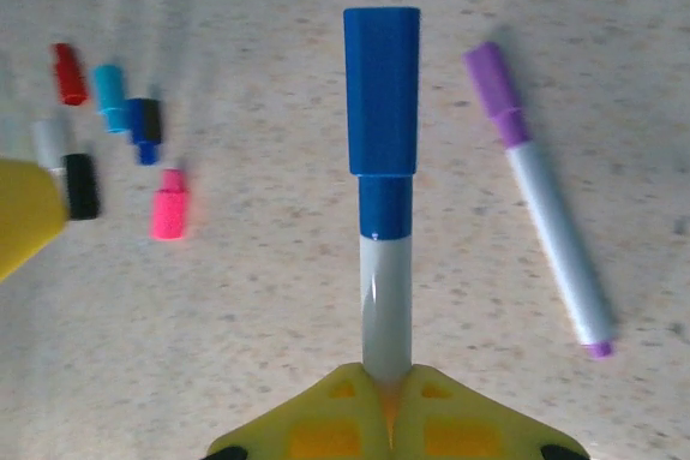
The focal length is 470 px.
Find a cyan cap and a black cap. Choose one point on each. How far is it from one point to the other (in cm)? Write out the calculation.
Cyan cap: at (112, 95), depth ≈ 25.0 cm
Black cap: at (81, 185), depth ≈ 27.0 cm
Difference across the image ≈ 5.5 cm
Depth difference = 27.0 - 25.0 = 2.0 cm
Straight-line distance = sqrt(difference across the image^2 + depth difference^2) = sqrt(5.5^2 + 2.0^2) = 5.9 cm
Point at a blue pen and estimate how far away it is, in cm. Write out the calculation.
Pixel: (385, 287)
Edges: (382, 7), (382, 383)
Size in the image = 383 - 7 = 376 px
Actual size ≈ 6.3 cm
Distance from the camera = focal length * actual size / size in the image = 470 * 6.3 / 376 = 7.9 cm
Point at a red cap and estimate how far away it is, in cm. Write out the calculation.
Pixel: (69, 72)
Edges: (63, 42), (75, 105)
Size in the image = sqrt((75 - 63)^2 + (105 - 42)^2) = 64 px
Actual size ≈ 3.8 cm
Distance from the camera = focal length * actual size / size in the image = 470 * 3.8 / 64 = 27.9 cm
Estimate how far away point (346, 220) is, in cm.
19.6
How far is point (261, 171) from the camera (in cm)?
21.6
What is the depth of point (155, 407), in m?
0.266
